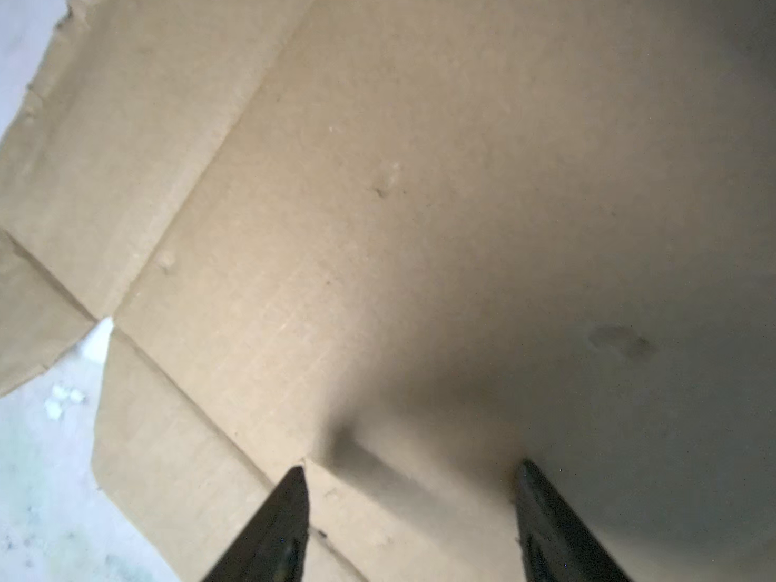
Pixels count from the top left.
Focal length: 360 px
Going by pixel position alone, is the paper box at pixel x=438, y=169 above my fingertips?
yes
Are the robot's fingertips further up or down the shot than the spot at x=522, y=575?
up
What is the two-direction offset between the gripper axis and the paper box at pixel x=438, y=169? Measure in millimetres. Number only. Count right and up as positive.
(9, 71)
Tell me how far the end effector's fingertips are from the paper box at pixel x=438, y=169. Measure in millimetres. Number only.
77
